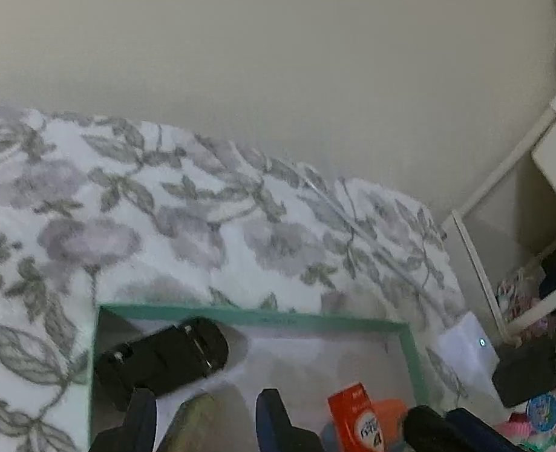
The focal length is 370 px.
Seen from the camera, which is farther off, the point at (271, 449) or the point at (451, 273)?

Probably the point at (451, 273).

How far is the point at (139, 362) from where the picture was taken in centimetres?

About 16.6 cm from the camera.

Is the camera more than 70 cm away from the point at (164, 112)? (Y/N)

N.

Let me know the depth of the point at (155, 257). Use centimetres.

It's about 24.4 cm away.

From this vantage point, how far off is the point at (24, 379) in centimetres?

About 15.3 cm from the camera.

